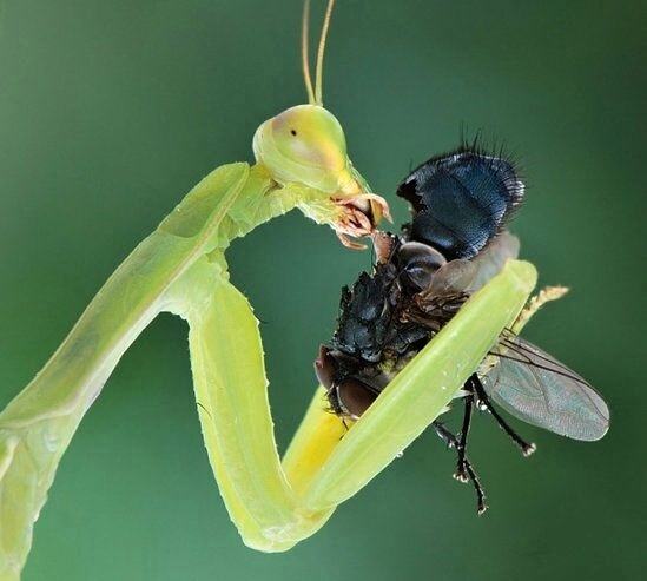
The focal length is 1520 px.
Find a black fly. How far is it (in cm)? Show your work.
Location: (435, 295)
Edges: (410, 175), (484, 507)
Apparent size = sqrt((484 - 410)^2 + (507 - 175)^2) = 340 px
Real size: about 1.2 cm
Distance from the camera = focal length * real size / apparent size = 1520 * 1.2 / 340 = 5.4 cm
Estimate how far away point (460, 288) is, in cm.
5.0
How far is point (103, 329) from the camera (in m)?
0.05
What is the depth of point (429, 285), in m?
0.05
